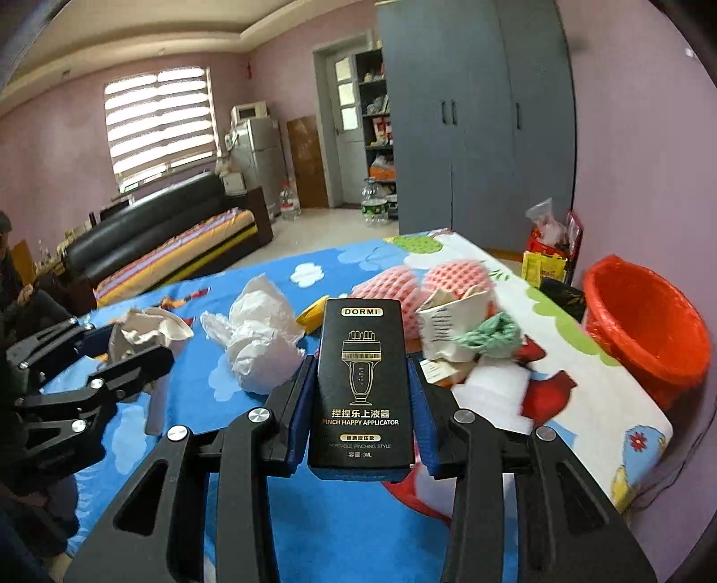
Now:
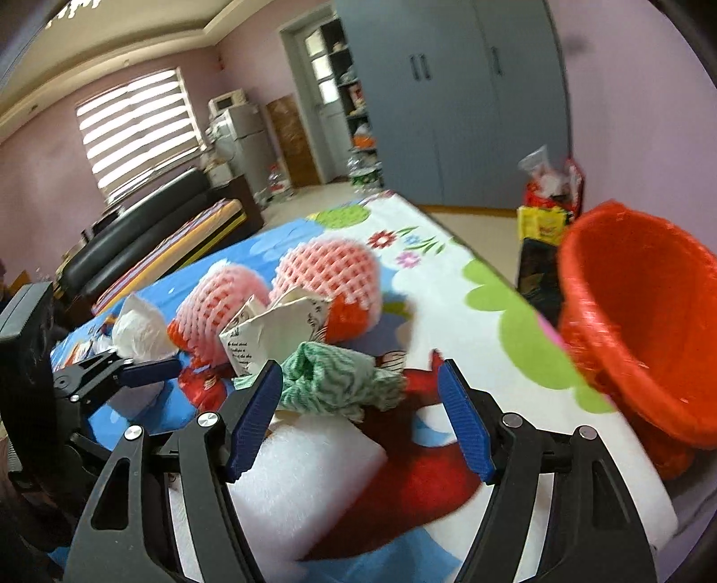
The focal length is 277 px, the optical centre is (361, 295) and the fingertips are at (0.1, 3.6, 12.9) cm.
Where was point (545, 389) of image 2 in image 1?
[586, 356]
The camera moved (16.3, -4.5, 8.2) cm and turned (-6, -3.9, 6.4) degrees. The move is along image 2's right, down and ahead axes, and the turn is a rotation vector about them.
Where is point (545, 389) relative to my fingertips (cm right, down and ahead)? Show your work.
Match in image 1: (586, 356)
Lens distortion: large, but it mostly cancels out here
Corrected for the turn = (586, 356) rotated by (6, 3.9, -6.4) degrees = (620, 301)
Parallax in y = 301 - 389 = -88 px
Pixels from centre = 301 - 295 = 6 px
Depth = (focal length * move down - pixels from centre * move ahead) / parallax = (277 * (-4.5) - 6 * 8.2) / (-88) = (-1246.5 - 49.2) / (-88) = -1295.7 / (-88) = 14.7 cm
Right of the camera: about 12.3 cm
Down from the camera: about 6.4 cm
From the fingertips = (right, down, depth) - fingertips = (12.3, 6.4, 14.7) - (0.1, 3.6, 12.9) = (12.2, 2.8, 1.8) cm
Between the fingers? no
